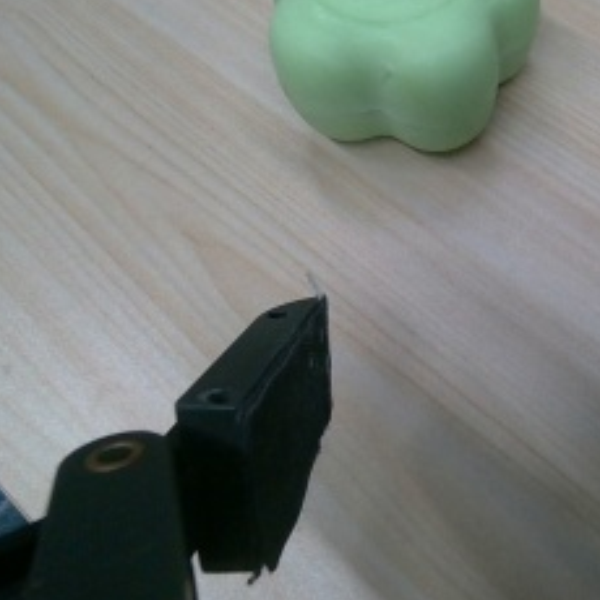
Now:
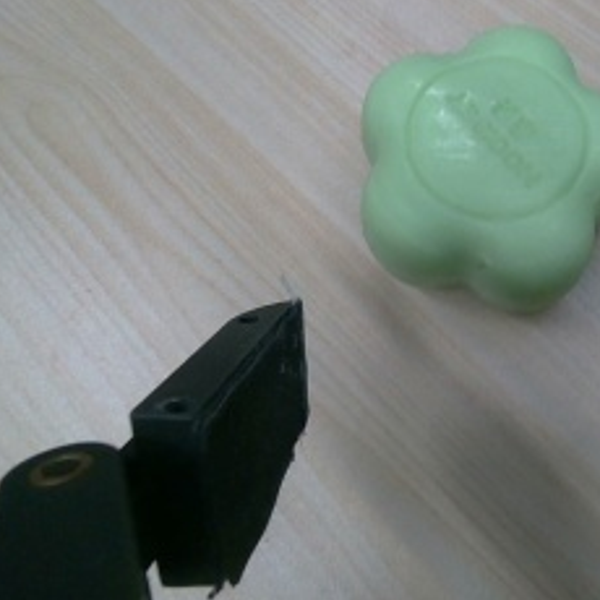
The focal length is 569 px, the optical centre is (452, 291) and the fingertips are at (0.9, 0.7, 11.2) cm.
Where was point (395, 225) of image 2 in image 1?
[299, 47]
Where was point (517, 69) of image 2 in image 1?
out of view
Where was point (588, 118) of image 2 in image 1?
out of view
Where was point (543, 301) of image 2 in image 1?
[460, 133]
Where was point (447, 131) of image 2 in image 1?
out of view
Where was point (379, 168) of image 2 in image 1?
[281, 3]
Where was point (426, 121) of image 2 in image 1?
out of view
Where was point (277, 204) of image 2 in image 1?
[206, 92]
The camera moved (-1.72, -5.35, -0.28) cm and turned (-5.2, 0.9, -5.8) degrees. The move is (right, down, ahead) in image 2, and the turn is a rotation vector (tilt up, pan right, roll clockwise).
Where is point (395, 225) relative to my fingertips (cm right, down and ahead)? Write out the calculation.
Match in image 1: (299, 47)
Lens distortion: small
Corrected for the turn = (299, 47) rotated by (5.2, -0.9, 5.8) degrees = (312, -34)
Disparity in y = -34 - 225 = -259 px
Pixels from centre = -34 - 291 = -325 px
Depth = (focal length * move down - pixels from centre * move ahead) / disparity = (569 * (-5.35) - (-325) * (-0.28)) / (-259) = (-3044.15 - 91) / (-259) = -3135.15 / (-259) = 12.1 cm
Right of the camera = (x - centre x) * depth / focal length = (395 - 452) * 12.1 / 569 = -1.2 cm
Down from the camera = (y - centre y) * depth / focal length = (225 - 291) * 12.1 / 569 = -1.4 cm
Offset = (right, down, depth) - fingertips = (-1.2, -1.4, 12.1) - (0.9, 0.7, 11.2) = (-2.1, -2.1, 0.9) cm
Between the fingers? maybe
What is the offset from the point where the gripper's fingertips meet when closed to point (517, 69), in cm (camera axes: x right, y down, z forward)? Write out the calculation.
Match in image 1: out of view, so can't triangulate
Depth: about 12.6 cm
Right of the camera = (x - centre x) * depth / focal length = (517 - 452) * 12.6 / 569 = 1.4 cm
Down from the camera = (y - centre y) * depth / focal length = (69 - 291) * 12.6 / 569 = -4.9 cm
Offset = (right, down, depth) - fingertips = (1.4, -4.9, 12.6) - (0.9, 0.7, 11.2) = (0.5, -5.6, 1.4) cm
Between the fingers? no
